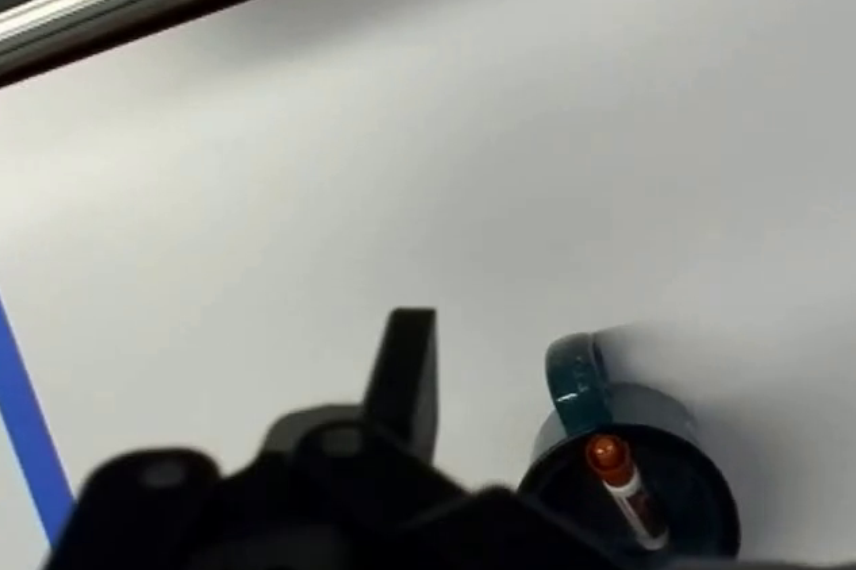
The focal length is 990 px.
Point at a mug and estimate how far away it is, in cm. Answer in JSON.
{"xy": [580, 391], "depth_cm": 45.9}
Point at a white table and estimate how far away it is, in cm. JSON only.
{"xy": [653, 122], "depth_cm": 51.9}
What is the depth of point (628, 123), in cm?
52.1
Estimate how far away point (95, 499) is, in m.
0.104
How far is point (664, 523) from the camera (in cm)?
49.1
